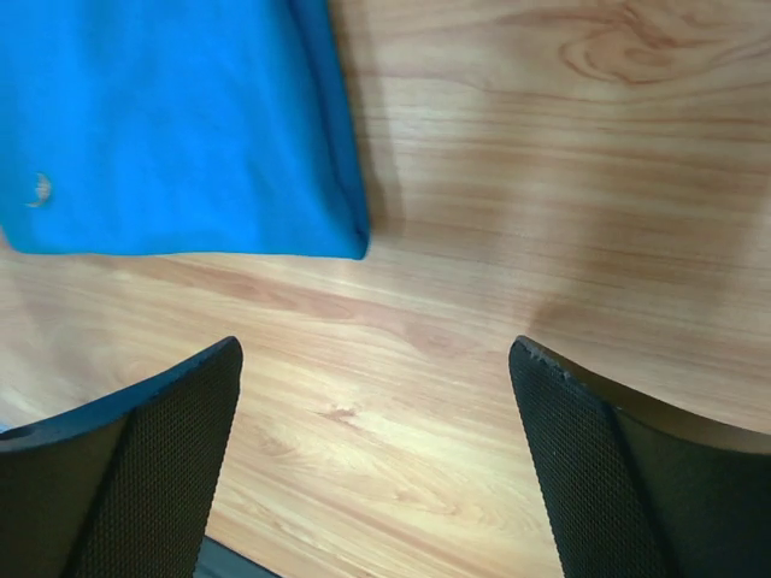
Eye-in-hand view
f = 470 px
In this picture, the fabric at (170, 125) is left of the gripper or right? Return JSON. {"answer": "left"}
From the tips of the fingers, how far forward along the approach axis is the fabric at (170, 125)? Report lengths in centimetres. Return JSON. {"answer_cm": 6.5}
